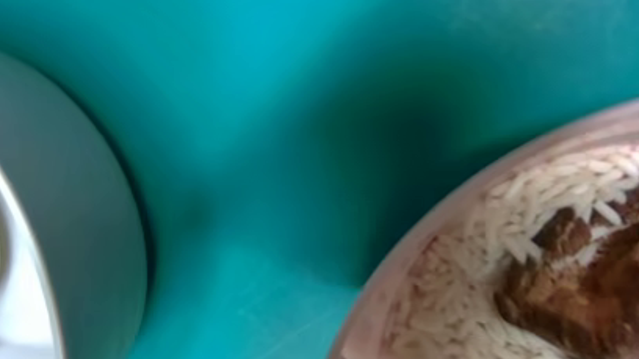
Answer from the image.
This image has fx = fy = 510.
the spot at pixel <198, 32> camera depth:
4.5 inches
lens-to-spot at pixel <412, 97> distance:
4.2 inches
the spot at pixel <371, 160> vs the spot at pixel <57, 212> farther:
the spot at pixel <371, 160>
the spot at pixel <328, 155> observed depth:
4.5 inches
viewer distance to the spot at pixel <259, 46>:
4.4 inches
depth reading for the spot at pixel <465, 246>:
4.1 inches
